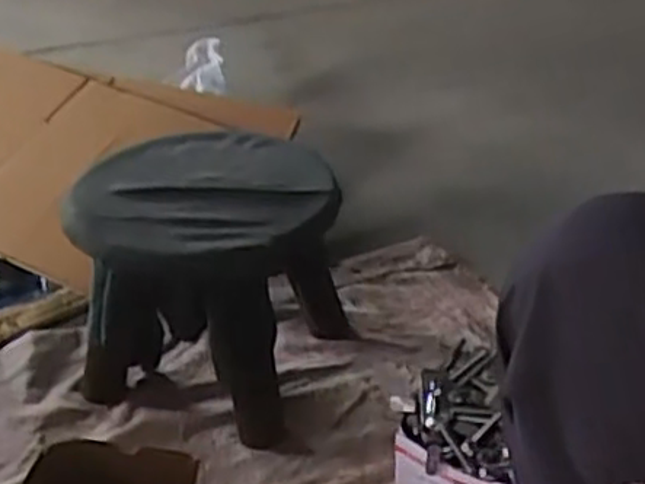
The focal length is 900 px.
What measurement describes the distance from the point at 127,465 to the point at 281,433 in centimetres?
17.1

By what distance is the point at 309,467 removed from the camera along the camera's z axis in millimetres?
866

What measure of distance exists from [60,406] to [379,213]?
1.793ft

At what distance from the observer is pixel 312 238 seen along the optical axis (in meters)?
0.875

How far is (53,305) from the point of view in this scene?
3.535 feet

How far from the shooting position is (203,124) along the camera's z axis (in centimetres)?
133.4

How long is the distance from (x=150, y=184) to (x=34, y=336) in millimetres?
274

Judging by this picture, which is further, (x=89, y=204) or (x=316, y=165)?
(x=316, y=165)

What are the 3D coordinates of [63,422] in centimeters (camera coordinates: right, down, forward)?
(-26.7, 18.5, 92.5)

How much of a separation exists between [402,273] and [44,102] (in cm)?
57.3

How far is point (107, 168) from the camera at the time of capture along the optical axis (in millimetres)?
905

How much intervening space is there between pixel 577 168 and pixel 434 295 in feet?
2.047

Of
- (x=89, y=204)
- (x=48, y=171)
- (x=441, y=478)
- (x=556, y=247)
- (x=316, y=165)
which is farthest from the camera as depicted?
(x=48, y=171)

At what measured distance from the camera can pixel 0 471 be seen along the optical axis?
87.5cm

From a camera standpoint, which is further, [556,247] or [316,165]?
[316,165]

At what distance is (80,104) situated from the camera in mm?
1299

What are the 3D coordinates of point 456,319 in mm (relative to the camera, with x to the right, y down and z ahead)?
(157, 91, 1053)

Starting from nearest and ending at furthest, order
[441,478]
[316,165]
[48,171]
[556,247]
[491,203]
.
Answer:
[556,247] < [441,478] < [316,165] < [48,171] < [491,203]

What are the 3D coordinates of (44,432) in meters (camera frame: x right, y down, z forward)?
(-0.283, 0.193, 0.914)

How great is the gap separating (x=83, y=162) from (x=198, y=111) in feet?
0.606

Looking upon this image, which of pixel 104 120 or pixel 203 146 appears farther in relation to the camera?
pixel 104 120

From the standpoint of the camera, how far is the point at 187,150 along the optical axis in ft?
3.141

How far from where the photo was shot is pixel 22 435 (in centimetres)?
91.7
